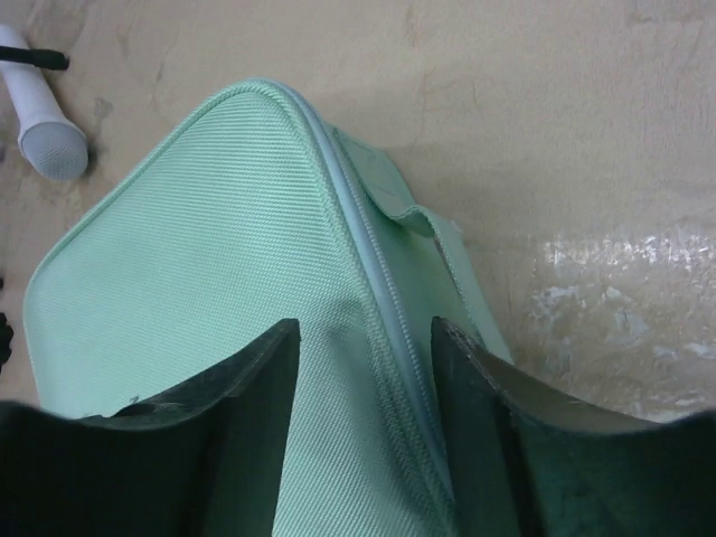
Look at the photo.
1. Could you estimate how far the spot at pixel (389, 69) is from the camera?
It's about 9.7 inches away.
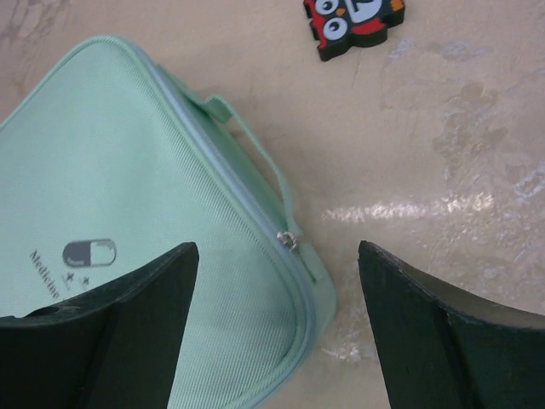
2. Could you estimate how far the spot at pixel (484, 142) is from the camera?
It's about 9.2 inches away.
